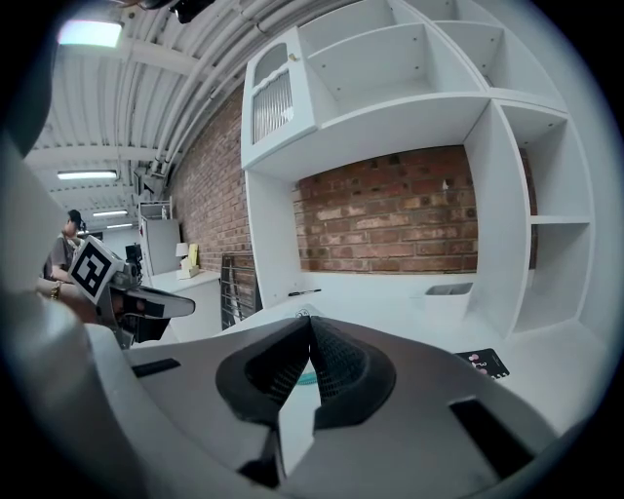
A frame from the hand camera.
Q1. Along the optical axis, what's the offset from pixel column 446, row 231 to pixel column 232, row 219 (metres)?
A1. approximately 0.636 meters

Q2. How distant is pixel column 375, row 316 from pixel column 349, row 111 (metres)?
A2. approximately 0.756 meters

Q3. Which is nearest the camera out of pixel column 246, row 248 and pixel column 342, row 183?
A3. pixel column 342, row 183

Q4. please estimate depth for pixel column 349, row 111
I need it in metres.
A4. approximately 0.461 meters

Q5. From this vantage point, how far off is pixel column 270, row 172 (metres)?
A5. approximately 0.513 meters

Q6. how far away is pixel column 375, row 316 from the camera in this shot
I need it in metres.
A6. approximately 0.386 meters

